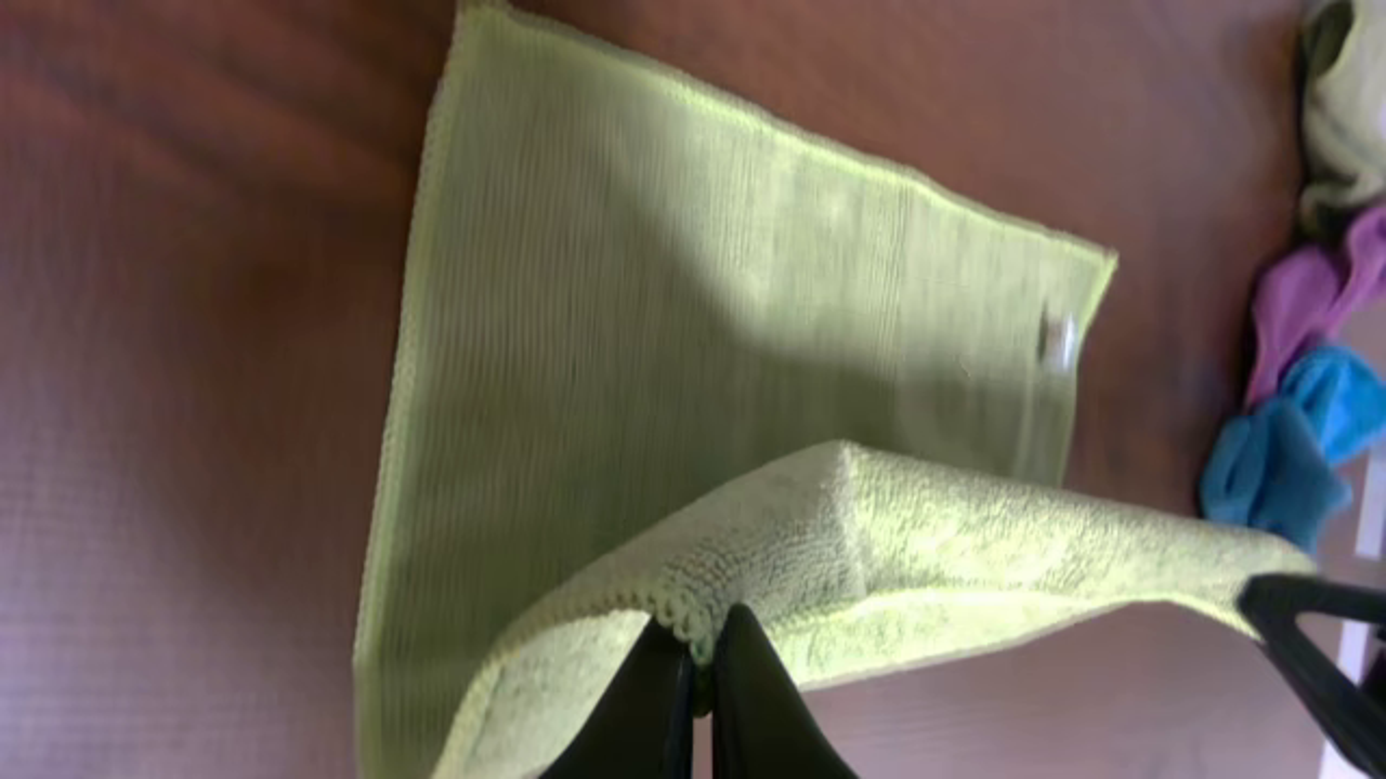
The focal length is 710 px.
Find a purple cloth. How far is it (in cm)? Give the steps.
Location: (1315, 288)
Edge pixels: (1277, 265), (1338, 330)
Span in the image = √((1338 − 1277)² + (330 − 265)²) = 89 px
Real span ≈ 6.1 cm
Distance from the camera = focal length × real span / span in the image = 710 × 6.1 / 89 = 48.7 cm
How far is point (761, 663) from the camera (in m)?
0.074
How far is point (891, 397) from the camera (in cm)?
26.7
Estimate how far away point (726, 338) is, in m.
0.216
